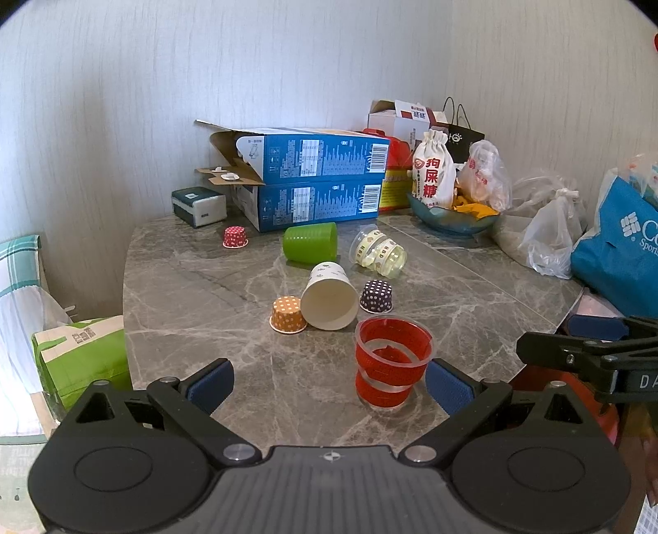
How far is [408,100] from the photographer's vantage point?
914mm

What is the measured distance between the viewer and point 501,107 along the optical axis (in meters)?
0.810

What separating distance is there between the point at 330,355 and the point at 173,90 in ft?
2.310

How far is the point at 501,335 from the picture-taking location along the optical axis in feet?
1.266

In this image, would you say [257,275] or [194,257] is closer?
[257,275]

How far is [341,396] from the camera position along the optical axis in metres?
0.295

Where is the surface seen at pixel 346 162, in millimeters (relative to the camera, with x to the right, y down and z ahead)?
(37, -281, 622)

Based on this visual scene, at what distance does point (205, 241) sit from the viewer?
1.883 feet

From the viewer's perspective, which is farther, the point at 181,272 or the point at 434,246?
the point at 434,246

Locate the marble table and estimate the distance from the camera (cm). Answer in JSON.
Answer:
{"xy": [185, 296], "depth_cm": 41.6}

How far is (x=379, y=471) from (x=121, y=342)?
0.514 m

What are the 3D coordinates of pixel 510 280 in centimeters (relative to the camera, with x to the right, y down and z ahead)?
(35.6, -2.3, 52.7)

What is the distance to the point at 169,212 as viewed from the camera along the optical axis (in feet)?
2.324

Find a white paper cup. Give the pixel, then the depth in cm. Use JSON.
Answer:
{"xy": [329, 297], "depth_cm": 36.0}

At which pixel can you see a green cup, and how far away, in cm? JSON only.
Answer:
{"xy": [311, 242], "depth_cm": 47.9}

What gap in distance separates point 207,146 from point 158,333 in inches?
21.63

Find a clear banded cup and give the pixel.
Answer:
(378, 256)

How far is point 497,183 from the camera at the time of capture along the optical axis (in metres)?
0.601

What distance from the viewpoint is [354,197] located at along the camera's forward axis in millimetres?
684

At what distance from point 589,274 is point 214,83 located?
100.3 cm

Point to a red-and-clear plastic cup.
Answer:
(392, 365)

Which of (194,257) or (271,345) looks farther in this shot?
(194,257)
